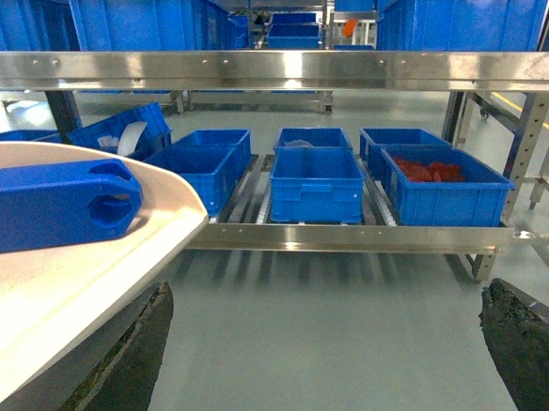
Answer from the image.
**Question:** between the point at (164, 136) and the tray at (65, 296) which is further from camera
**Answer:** The point at (164, 136), it's more distant.

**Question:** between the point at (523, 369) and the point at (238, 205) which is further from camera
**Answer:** The point at (238, 205), it's more distant.

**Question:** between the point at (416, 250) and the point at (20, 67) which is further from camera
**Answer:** The point at (416, 250), it's more distant.

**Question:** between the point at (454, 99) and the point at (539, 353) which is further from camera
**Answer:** The point at (454, 99), it's more distant.

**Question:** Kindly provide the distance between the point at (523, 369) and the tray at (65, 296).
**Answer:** About 22.9cm, straight-line.

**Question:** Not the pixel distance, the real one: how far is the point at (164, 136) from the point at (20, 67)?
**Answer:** That's roughly 98.3cm.

